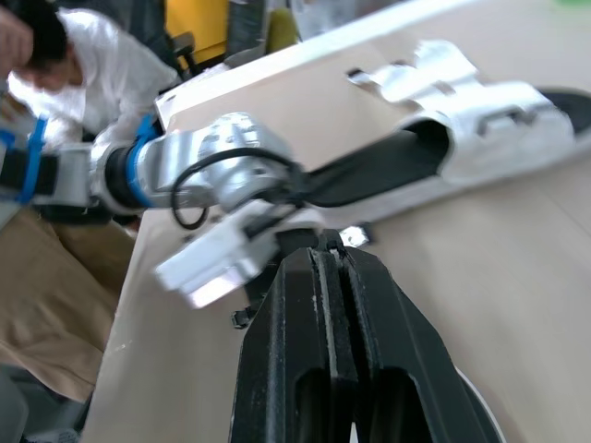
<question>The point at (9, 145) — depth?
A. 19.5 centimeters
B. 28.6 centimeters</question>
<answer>B.</answer>
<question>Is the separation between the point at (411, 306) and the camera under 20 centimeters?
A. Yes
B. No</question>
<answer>A.</answer>
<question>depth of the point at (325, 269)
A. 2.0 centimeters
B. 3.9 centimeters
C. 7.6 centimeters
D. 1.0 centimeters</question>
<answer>C.</answer>
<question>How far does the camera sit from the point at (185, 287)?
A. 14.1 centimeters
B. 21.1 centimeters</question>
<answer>B.</answer>
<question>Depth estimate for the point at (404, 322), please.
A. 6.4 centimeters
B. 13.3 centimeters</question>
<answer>A.</answer>
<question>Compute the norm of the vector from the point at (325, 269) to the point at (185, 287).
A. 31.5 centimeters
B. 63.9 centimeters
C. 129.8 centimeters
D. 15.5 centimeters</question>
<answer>D.</answer>
